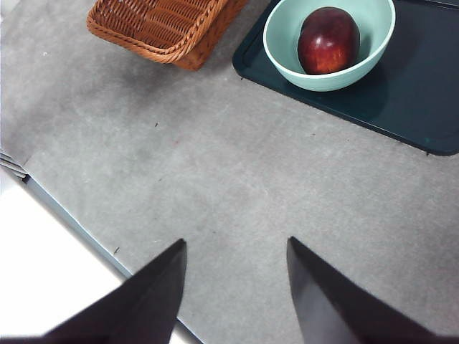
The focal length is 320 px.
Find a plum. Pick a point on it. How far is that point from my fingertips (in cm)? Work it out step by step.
Where the fingertips would meet: pixel (237, 248), depth ~ 12.3 cm
Plum: pixel (328, 41), depth ~ 29.7 cm
Forward = object depth - fingertip depth = 29.7 - 12.3 = 17.4 cm
Right of the fingertips ~ 8.5 cm
Down from the fingertips ~ -14.9 cm
Straight-line distance = sqrt(forward**2 + right**2 + down**2) = sqrt(17.4**2 + 8.5**2 + (-14.9)**2) = 24.4 cm
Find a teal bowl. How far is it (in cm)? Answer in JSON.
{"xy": [283, 54], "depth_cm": 33.7}
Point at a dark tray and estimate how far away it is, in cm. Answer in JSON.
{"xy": [409, 107], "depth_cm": 30.6}
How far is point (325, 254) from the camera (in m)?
0.288
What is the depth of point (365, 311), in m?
0.073
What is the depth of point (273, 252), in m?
0.304
